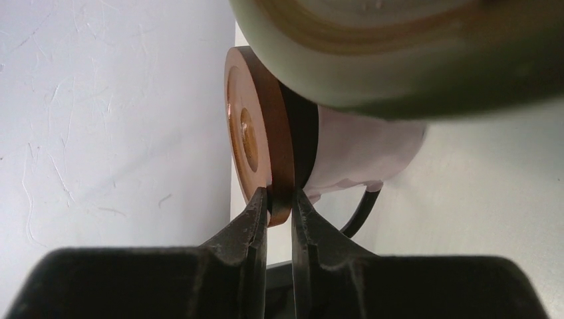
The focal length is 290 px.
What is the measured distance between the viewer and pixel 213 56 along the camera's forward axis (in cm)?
53.5

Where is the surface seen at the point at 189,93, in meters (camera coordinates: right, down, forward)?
(-0.179, -0.124, 0.536)

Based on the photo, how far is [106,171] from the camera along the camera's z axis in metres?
0.516

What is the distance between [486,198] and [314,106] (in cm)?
10.6

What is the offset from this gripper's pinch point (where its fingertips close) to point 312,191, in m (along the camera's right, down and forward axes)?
(0.017, 0.001, 0.010)

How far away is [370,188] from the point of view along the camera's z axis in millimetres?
202

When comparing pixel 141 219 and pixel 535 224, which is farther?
pixel 141 219

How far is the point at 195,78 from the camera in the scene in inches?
21.00

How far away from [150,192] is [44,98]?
22.9 centimetres

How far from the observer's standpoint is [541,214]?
0.132 metres

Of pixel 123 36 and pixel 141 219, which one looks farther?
pixel 141 219

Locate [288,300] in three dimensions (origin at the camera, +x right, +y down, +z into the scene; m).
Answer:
(0.004, 0.111, 0.225)

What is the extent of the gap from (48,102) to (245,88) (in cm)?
46.3

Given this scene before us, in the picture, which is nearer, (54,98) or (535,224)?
(535,224)

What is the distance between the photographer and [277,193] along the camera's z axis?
134 mm

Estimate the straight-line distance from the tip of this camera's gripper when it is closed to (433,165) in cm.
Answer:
10.0

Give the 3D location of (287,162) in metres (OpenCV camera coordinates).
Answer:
(0.001, 0.001, 0.129)

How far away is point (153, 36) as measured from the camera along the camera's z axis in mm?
482

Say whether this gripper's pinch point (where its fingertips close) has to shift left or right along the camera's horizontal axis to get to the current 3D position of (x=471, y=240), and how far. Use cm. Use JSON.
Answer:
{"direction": "right", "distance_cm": 10.7}

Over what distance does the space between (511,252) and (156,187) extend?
1.832ft

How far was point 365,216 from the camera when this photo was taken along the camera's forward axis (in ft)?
0.702

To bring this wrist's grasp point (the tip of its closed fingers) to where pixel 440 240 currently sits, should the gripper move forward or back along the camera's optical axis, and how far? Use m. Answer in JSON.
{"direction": "forward", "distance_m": 0.028}

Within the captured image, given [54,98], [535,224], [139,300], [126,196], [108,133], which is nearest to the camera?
[139,300]

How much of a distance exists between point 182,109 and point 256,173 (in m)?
0.427

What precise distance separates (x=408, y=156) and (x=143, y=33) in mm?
476

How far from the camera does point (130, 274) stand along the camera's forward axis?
32mm

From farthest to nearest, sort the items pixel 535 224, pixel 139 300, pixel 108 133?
1. pixel 108 133
2. pixel 535 224
3. pixel 139 300
